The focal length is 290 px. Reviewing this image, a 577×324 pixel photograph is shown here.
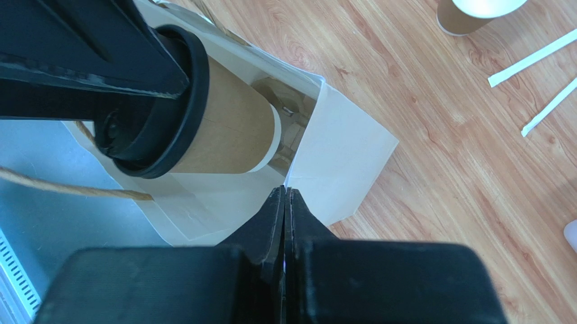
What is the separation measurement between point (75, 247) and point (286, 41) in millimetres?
544

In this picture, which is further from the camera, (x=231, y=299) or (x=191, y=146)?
(x=191, y=146)

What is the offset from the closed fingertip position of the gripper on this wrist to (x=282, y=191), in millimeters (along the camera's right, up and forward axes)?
(0, 3, -10)

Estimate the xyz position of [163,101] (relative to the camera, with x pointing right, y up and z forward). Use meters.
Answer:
(-0.057, 0.028, 0.137)

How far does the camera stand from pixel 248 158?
0.206 meters

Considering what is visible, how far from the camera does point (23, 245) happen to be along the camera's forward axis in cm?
57.6

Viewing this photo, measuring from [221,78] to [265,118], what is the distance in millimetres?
53

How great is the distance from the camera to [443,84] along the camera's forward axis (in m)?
0.410

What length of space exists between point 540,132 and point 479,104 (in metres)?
0.084

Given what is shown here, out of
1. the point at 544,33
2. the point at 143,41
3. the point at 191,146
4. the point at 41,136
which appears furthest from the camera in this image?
the point at 41,136

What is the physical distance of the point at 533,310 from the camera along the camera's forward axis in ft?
1.302

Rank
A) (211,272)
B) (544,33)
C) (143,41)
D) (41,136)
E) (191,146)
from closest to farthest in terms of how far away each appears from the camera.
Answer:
(211,272) < (143,41) < (191,146) < (544,33) < (41,136)

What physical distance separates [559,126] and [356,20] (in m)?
0.309

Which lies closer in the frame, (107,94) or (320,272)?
(320,272)

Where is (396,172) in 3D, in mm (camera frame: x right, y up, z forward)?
(165, -17, 427)

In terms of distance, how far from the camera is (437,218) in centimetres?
41.8

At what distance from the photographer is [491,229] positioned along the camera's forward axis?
40.4 cm

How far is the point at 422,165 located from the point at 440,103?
91 millimetres

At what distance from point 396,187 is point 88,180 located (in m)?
0.541

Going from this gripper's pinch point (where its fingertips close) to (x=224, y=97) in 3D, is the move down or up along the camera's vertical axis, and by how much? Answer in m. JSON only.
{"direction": "up", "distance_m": 0.053}

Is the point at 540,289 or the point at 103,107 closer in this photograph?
the point at 103,107

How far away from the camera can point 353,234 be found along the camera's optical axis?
444 mm

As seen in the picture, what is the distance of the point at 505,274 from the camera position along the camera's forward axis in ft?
1.320

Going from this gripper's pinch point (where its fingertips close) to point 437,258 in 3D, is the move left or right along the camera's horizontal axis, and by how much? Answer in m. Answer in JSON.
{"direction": "right", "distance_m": 0.018}

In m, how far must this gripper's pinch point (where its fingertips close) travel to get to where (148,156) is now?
0.073

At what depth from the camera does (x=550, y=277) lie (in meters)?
0.391

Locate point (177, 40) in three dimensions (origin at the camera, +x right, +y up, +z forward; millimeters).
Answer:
(-54, 61, 146)
